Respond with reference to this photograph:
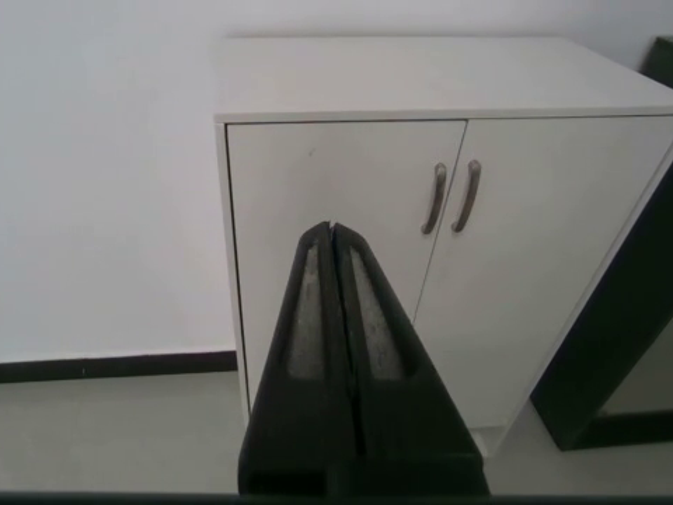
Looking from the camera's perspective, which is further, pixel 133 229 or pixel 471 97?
pixel 133 229

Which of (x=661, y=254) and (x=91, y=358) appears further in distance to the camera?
(x=91, y=358)

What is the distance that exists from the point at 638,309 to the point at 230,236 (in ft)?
2.12

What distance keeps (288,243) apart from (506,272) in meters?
0.29

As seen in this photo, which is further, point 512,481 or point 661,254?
point 512,481

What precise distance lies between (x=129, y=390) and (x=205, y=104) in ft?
2.16

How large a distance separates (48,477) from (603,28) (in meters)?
1.21

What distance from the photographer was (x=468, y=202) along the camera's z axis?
513 mm

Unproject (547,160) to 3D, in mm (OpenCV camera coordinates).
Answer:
(218, -96, 504)

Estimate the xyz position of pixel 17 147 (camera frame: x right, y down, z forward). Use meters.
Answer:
(-0.476, -0.156, 0.646)

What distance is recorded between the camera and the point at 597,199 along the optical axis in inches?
21.66

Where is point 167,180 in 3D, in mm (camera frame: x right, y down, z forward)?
(-271, -116, 717)

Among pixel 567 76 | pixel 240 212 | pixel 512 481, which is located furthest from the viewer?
pixel 512 481

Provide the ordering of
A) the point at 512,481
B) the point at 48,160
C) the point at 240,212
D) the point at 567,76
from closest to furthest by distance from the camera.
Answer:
1. the point at 240,212
2. the point at 567,76
3. the point at 48,160
4. the point at 512,481

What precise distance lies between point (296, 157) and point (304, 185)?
33mm

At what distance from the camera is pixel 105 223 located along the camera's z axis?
0.75m

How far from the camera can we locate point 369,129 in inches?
17.27

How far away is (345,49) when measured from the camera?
1.911 feet

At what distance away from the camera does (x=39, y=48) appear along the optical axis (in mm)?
574

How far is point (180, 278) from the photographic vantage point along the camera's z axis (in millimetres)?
847

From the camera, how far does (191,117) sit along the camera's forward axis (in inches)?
26.02

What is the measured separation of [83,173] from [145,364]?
464 mm

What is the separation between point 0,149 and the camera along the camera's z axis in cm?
64.1
